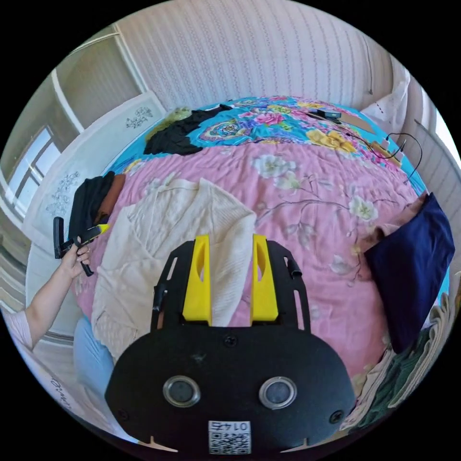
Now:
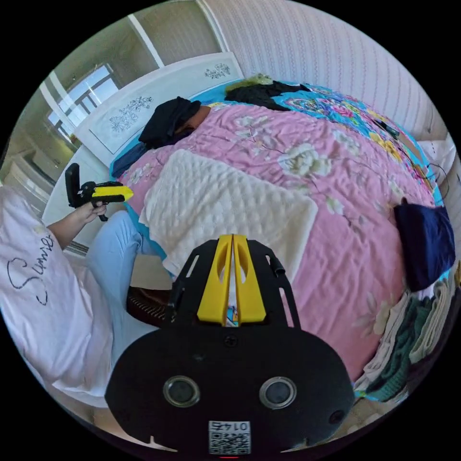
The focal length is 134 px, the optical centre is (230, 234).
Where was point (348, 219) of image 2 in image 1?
hidden
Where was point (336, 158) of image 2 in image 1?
[261, 213]
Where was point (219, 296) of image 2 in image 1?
moved
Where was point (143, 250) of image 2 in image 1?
hidden
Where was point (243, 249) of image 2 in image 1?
moved
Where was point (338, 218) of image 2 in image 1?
hidden
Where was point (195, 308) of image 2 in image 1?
on the gripper
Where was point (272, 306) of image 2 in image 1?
on the gripper
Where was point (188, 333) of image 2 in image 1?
on the gripper
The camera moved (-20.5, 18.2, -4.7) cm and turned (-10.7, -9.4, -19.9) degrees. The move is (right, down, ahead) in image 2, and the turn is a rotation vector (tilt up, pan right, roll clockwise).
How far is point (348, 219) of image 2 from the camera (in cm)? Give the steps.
In image 1: hidden, so can't triangulate
Depth by eye: about 24.6 cm
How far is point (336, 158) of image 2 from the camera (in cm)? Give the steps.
In image 1: (261, 213)
Lens distortion: too large to triangulate
Depth by eye: about 31.2 cm
